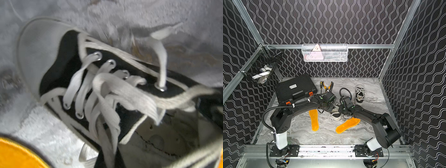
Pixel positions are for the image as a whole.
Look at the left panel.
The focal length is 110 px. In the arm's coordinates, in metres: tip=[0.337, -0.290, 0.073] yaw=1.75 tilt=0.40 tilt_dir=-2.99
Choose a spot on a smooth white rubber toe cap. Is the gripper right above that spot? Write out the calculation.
Smooth white rubber toe cap: pixel (33, 55)
Spot straight below the gripper: (110, 152)
Offset right in the image ≈ -0.098 m
Offset up in the image ≈ 0.091 m
Image right, in the arm's axes = (cos(yaw), sin(yaw)) = (cos(1.75), sin(1.75)) = (-0.178, 0.984)
Image up, in the arm's axes = (-sin(yaw), cos(yaw)) = (-0.984, -0.178)
Move = offset right × image right + offset up × image up = -0.098 × (-0.178, 0.984) + 0.091 × (-0.984, -0.178) = (-0.072, -0.113) m
Goal = tip + move = (0.337, -0.290) + (-0.072, -0.113) = (0.265, -0.403) m
Length of the move = √((-0.072)² + (-0.113)²) = 0.134 m
Lined up (within 0.02 m)? 0.134 ≥ 0.02, so no
